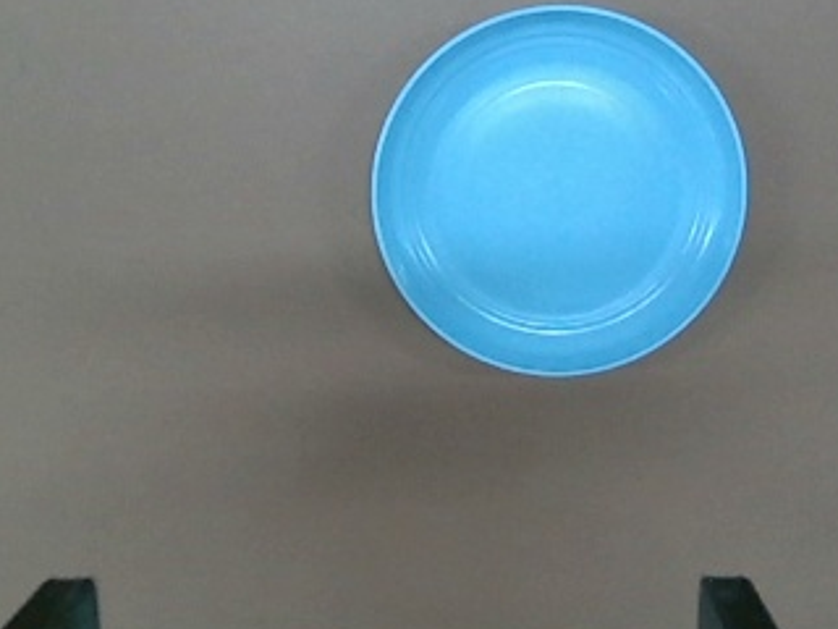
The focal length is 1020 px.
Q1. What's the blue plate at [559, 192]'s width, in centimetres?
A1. 19.7 centimetres

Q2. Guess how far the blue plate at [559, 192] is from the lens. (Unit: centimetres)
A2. 55.3 centimetres

